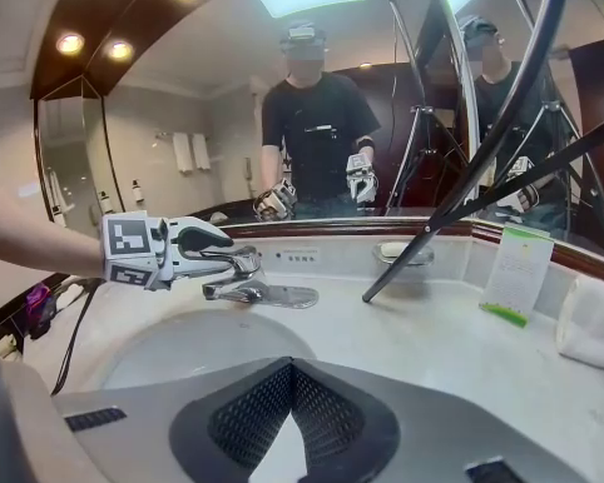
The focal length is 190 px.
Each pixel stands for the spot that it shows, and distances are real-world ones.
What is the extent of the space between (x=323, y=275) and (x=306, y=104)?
0.830 meters

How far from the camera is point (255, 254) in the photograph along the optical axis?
0.364 metres

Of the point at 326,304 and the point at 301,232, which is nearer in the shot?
the point at 326,304

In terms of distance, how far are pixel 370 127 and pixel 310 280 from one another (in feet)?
2.586

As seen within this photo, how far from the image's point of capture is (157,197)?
4.250ft

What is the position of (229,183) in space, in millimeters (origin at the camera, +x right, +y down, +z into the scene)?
(-777, -646, 1965)

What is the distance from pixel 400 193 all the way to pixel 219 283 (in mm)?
503

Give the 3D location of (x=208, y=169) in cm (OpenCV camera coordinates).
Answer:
(-94.4, -75.4, 177.9)

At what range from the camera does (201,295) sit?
0.420 m

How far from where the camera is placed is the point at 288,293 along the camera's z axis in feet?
1.257

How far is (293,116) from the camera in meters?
0.857

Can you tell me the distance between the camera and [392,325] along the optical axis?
0.262 meters

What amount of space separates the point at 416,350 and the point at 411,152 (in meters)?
0.512

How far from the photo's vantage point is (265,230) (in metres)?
0.438

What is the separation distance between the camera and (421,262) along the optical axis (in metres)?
0.274

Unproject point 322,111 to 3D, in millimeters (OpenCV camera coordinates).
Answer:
(100, -612, 813)

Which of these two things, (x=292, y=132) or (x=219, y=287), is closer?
(x=219, y=287)

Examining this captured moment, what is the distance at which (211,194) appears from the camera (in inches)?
72.80

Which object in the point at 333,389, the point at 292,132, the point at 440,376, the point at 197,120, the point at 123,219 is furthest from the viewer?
the point at 197,120

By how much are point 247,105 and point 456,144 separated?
74.17 inches

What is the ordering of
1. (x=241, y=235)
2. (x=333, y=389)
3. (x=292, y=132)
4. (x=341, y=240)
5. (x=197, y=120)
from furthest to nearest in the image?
(x=197, y=120), (x=292, y=132), (x=241, y=235), (x=341, y=240), (x=333, y=389)

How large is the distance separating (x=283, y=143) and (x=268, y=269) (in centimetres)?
75.7
